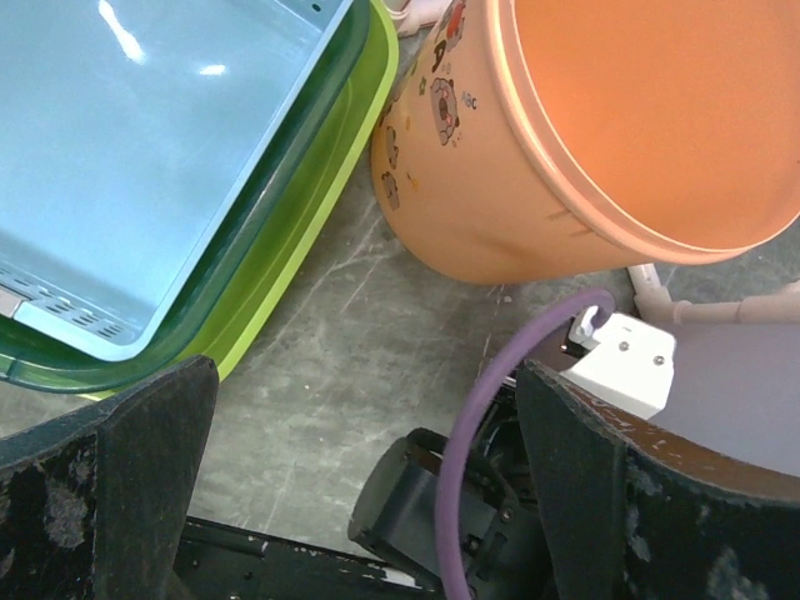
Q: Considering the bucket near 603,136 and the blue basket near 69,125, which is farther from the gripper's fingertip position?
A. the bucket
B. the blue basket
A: A
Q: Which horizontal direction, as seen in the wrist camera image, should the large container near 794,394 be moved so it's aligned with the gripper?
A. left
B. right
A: A
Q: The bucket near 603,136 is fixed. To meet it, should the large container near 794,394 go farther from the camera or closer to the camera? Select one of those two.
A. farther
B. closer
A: A
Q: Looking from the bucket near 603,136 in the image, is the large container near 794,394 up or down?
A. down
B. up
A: A
